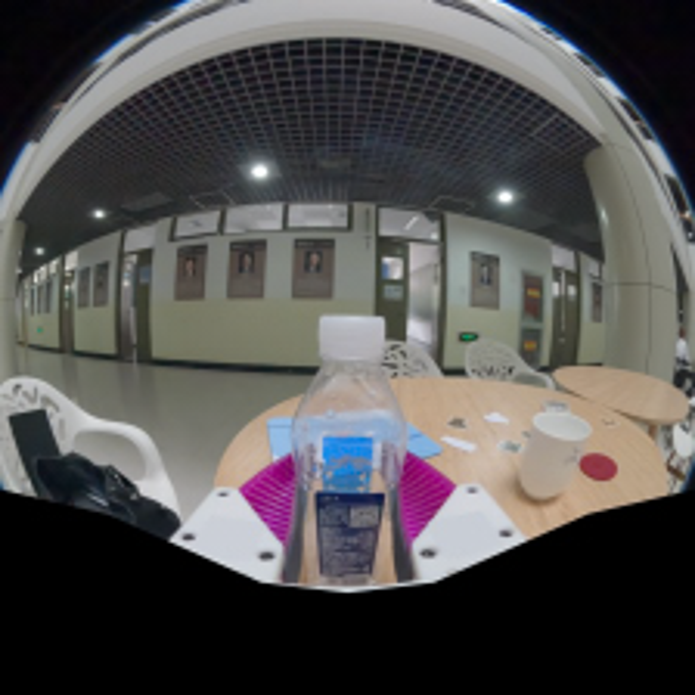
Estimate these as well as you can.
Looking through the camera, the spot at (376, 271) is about 13.0 ft away.
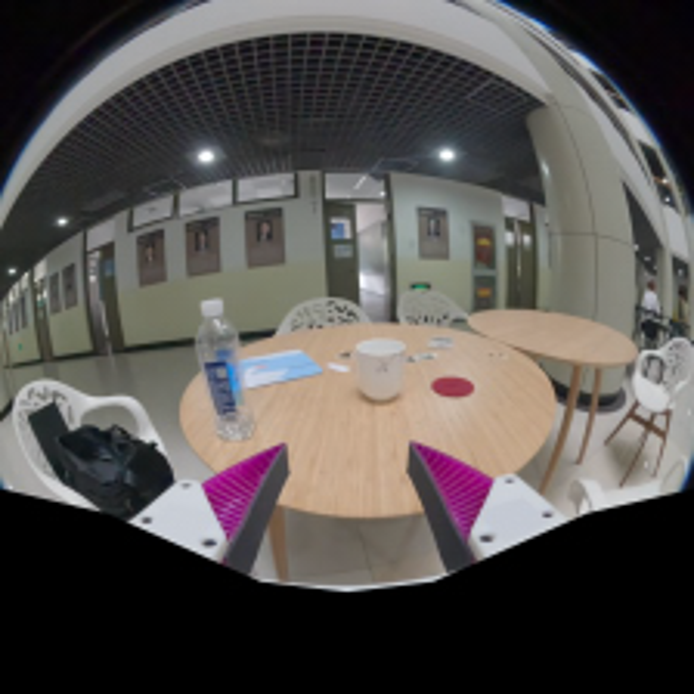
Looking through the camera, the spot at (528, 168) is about 8.7 ft away.
